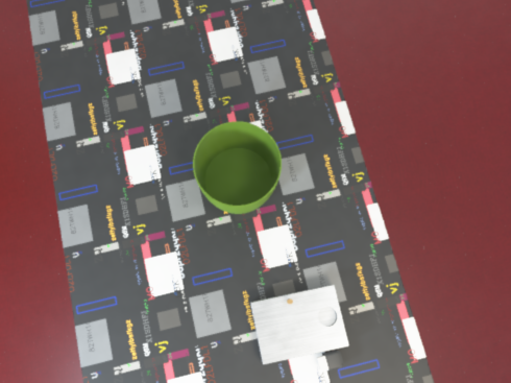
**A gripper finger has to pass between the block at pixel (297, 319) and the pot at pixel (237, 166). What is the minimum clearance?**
13.7 cm

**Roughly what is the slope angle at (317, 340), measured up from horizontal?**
0°

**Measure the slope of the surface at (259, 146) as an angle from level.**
84°

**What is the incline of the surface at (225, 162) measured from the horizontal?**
0°

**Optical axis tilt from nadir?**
13°

